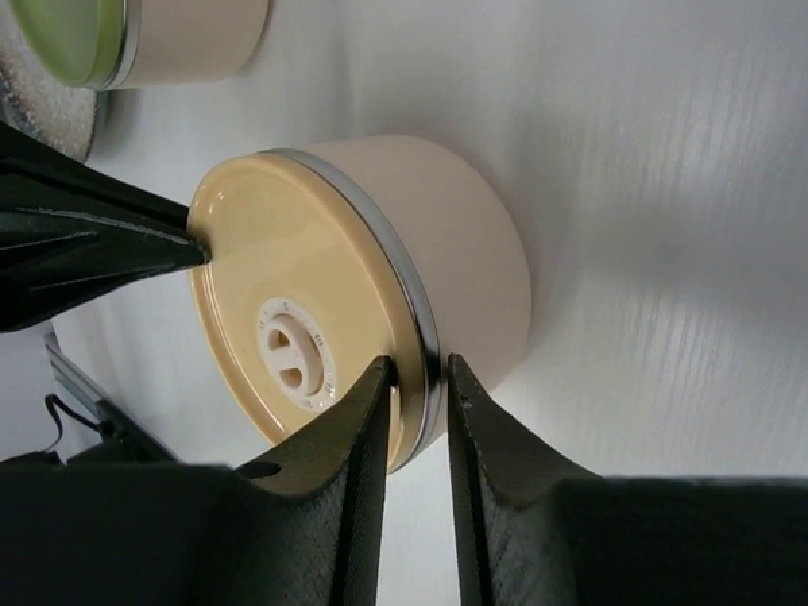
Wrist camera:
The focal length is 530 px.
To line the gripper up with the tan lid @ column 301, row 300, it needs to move 3.7 centimetres left.
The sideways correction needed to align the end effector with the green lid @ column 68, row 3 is 13.9 centimetres left.
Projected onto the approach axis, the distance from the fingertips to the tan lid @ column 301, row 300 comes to 2.4 centimetres.
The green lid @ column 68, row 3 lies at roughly 20.6 centimetres from the camera.
